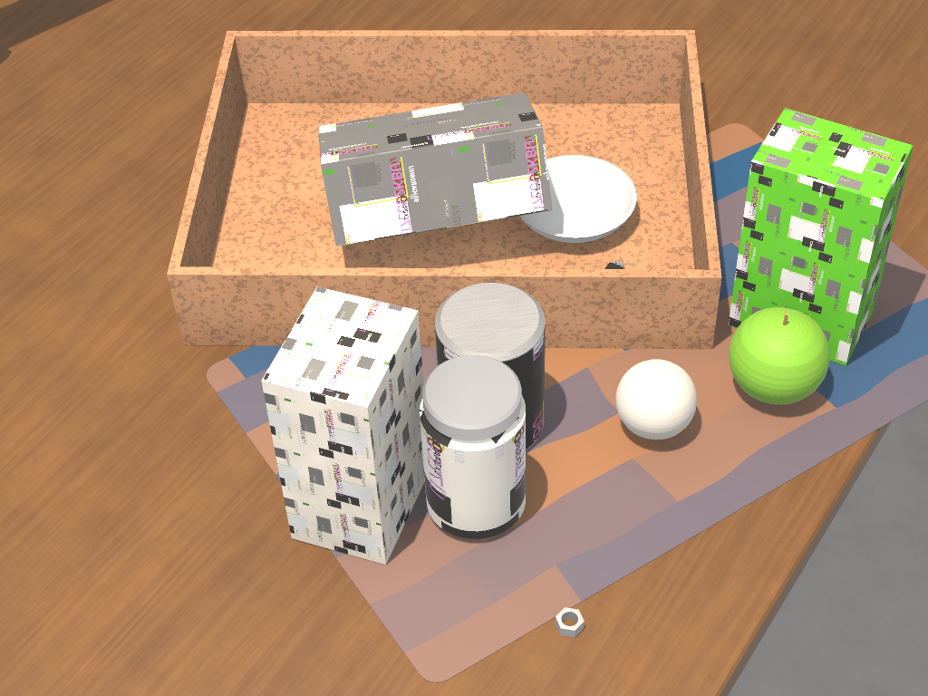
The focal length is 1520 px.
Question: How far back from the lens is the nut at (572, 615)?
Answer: 97.8 cm

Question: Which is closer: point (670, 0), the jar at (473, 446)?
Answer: The jar at (473, 446)

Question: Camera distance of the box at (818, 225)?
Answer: 104.5 cm

